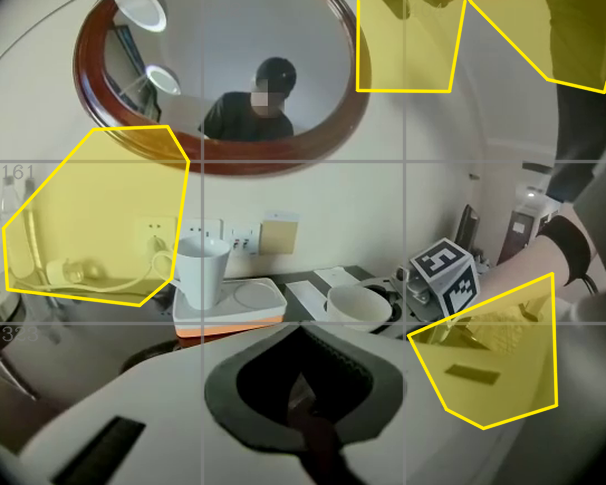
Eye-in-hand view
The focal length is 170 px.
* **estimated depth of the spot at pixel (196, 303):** 8.6 inches
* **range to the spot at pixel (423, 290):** 6.9 inches
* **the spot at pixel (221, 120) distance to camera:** 10.7 inches
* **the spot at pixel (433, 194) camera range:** 33.6 inches
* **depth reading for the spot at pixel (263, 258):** 17.2 inches
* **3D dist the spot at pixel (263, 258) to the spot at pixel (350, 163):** 15.0 inches
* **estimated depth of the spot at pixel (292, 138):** 13.8 inches
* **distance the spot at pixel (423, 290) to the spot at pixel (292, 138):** 15.0 inches
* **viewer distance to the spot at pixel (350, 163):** 18.9 inches
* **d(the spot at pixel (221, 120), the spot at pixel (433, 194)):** 43.7 inches
